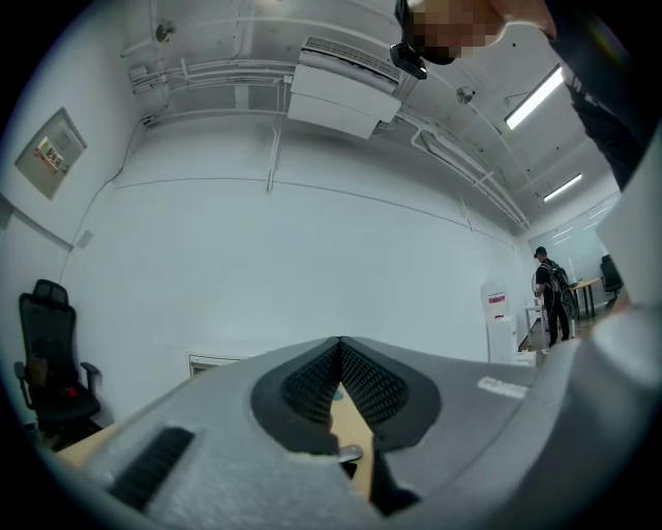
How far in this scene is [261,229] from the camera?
912mm

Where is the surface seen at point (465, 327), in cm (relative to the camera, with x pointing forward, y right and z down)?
(116.1, 126.3, 61.9)

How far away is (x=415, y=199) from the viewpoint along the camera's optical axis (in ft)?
4.907

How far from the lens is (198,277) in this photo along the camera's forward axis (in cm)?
71.1

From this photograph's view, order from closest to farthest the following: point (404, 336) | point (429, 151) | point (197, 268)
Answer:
point (197, 268)
point (404, 336)
point (429, 151)

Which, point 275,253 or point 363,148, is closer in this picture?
point 275,253

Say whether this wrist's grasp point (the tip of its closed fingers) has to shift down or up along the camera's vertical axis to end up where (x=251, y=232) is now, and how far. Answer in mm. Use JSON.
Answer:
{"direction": "up", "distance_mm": 241}

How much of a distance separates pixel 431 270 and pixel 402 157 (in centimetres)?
158.4

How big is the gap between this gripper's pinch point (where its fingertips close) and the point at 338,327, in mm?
817

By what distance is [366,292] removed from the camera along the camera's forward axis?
98.2 cm

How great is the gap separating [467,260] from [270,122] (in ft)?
8.700

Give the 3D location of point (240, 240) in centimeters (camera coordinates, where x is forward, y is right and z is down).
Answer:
(85.1, -55.8, -13.3)

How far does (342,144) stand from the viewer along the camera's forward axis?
1.475 metres

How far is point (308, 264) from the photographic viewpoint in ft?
3.053

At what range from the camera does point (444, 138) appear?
1.164m

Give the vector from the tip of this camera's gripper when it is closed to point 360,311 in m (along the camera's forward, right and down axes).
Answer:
(0.820, 0.158, 0.244)

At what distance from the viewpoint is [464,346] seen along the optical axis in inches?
43.01

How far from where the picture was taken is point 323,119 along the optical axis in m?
1.140

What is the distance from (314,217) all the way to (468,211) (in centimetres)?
237.7

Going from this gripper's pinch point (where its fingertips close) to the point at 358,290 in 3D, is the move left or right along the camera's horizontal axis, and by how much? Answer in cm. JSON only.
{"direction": "right", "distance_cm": 15.0}

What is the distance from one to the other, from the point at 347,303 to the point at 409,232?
0.860m

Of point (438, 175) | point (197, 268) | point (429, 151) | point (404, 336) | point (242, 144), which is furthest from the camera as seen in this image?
point (438, 175)

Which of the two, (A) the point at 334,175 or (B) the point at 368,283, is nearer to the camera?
(B) the point at 368,283

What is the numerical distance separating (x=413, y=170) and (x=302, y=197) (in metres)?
1.587

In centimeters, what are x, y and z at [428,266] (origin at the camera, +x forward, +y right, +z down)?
(122.7, 82.2, 3.2)

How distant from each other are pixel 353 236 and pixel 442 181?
2003 mm

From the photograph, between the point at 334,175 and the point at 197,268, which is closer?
the point at 197,268
